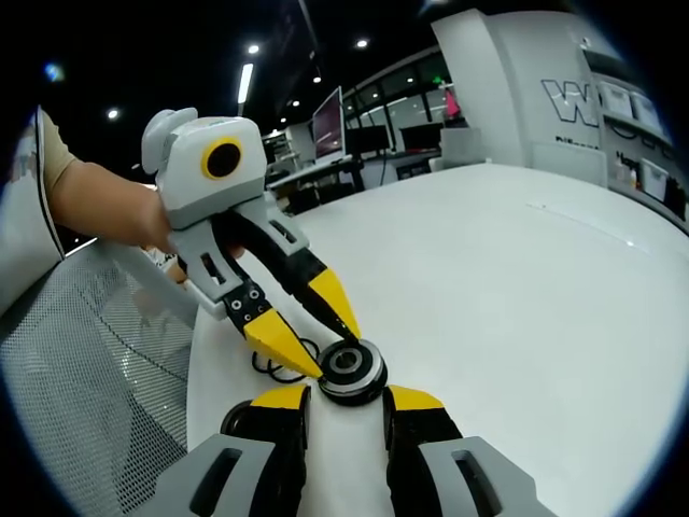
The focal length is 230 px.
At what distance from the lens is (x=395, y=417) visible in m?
0.070

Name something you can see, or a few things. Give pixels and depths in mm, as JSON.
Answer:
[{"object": "wheel", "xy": [350, 369], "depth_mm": 122}]

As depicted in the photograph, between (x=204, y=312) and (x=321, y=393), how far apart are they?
21.5cm

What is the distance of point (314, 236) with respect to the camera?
0.389 m

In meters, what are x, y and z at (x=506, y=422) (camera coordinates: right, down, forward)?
(0.087, 0.083, 0.081)

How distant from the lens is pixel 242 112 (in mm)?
2886

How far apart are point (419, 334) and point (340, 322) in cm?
6.5

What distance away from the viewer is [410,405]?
0.077m

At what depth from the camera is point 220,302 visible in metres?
0.111

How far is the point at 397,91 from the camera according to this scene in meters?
2.600

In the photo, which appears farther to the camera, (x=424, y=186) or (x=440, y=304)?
(x=424, y=186)

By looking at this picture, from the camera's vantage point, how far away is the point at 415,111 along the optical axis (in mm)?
2619

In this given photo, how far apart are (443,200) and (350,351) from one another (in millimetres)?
390

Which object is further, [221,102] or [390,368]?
[221,102]

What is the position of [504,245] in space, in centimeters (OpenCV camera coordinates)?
(19.1, -3.2, 22.9)

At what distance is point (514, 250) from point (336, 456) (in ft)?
0.872

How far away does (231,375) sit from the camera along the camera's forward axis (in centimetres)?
15.8

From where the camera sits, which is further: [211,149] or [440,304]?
[440,304]
